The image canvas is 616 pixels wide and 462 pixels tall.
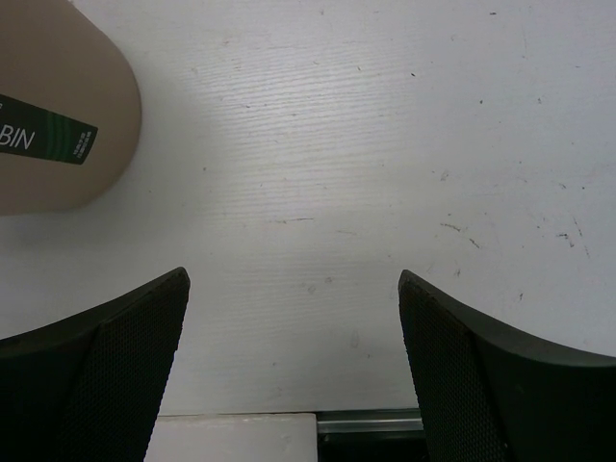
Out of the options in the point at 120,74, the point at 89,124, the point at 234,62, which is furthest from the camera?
the point at 234,62

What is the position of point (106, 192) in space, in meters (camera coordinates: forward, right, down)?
(0.304, -0.164, -0.036)

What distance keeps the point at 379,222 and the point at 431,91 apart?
10.6 centimetres

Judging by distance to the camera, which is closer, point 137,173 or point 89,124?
point 89,124

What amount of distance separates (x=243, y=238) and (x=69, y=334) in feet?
0.714

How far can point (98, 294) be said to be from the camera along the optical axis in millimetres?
310

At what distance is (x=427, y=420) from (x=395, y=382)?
0.200 meters

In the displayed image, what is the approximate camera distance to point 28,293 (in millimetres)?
314

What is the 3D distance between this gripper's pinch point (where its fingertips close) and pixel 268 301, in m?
0.159

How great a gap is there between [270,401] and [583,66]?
0.352 metres

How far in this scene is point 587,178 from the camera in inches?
11.03

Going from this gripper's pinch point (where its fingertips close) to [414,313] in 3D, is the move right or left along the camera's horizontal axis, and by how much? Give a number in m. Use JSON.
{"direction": "right", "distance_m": 0.041}

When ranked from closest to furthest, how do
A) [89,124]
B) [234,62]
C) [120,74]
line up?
[89,124], [120,74], [234,62]

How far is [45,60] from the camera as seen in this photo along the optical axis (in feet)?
0.616

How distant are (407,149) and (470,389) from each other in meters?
0.232

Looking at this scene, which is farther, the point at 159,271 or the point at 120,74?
the point at 159,271

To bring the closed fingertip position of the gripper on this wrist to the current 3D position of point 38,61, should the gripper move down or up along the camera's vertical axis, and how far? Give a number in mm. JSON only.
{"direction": "up", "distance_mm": 103}

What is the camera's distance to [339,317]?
299mm

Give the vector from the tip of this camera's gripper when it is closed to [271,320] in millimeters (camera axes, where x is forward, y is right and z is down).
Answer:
(153, -23, 51)

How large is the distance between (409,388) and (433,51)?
0.859 ft

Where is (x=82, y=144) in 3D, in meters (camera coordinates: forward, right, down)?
(0.233, -0.141, -0.057)

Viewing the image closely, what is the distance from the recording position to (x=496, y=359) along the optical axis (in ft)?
0.233

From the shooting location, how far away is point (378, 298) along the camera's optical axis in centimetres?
29.6

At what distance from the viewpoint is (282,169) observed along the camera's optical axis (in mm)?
295

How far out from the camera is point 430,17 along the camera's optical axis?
0.281 meters

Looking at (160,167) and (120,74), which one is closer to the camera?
(120,74)

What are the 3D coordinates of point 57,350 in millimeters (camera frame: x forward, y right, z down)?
(73, -49, 22)
